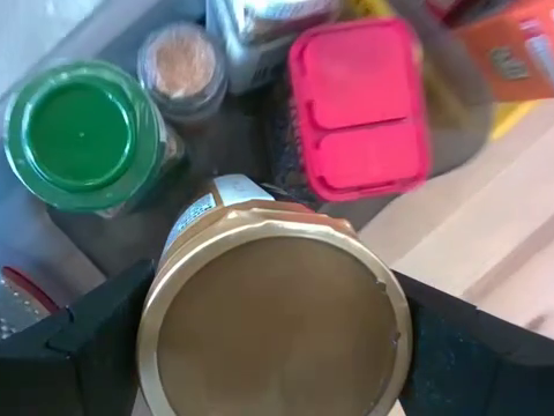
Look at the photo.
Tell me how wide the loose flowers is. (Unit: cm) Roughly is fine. I can't tell, because I don't see any loose flowers.
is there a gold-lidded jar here yes
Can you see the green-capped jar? yes
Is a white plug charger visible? no
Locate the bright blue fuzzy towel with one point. No bright blue fuzzy towel in view, so I can't say.
